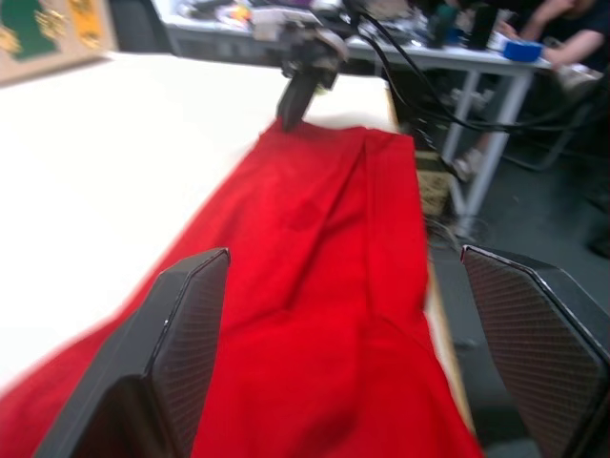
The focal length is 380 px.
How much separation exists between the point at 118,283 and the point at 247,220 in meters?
0.092

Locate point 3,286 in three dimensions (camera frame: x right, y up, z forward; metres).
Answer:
(-0.171, -0.033, 0.209)

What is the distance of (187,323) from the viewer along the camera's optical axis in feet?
0.227

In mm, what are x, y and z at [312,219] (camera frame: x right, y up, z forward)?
(5, 6, 271)

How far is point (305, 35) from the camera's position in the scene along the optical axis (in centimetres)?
35.3

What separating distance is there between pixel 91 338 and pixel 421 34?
1.248 meters

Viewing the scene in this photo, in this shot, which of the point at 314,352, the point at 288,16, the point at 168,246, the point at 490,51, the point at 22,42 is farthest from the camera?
the point at 490,51

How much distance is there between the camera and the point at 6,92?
472 mm

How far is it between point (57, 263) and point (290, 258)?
5.63 inches

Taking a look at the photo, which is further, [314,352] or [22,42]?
[22,42]

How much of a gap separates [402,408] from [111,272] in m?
0.179

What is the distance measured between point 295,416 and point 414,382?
2.30 inches

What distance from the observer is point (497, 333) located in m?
0.085

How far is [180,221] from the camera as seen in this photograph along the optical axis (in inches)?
10.71

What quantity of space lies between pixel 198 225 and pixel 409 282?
0.486 ft

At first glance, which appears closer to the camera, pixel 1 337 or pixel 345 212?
pixel 1 337

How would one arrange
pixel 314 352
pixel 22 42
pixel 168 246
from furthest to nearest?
pixel 22 42, pixel 168 246, pixel 314 352

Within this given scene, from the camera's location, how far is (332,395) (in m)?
0.161

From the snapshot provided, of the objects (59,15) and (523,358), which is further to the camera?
(59,15)

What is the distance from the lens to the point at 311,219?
0.888 feet

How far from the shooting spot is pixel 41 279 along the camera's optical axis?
216 mm

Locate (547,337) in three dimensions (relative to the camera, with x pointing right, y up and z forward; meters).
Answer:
(0.045, -0.020, 0.069)

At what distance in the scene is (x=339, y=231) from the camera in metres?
0.265
